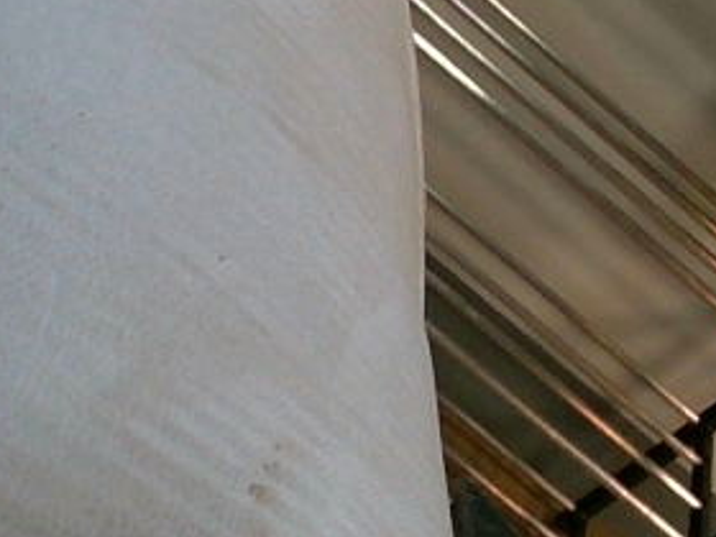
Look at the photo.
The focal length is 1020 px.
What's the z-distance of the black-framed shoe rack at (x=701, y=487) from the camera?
70.0 centimetres

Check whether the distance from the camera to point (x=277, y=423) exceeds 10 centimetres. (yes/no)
No

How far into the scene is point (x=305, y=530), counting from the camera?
6.8 centimetres

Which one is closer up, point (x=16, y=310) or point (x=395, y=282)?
Point (x=16, y=310)

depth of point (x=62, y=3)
7.2 centimetres

